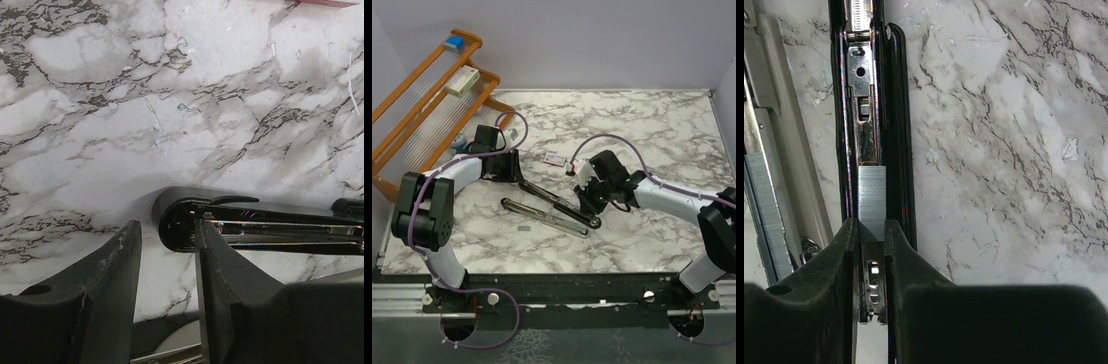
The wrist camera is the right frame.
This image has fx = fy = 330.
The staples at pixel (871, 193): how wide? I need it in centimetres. Something like 1.2cm.
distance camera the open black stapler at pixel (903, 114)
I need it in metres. The camera is 0.165m from the open black stapler at pixel (903, 114).
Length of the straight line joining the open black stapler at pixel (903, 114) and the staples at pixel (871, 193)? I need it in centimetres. They're about 4.7cm apart.
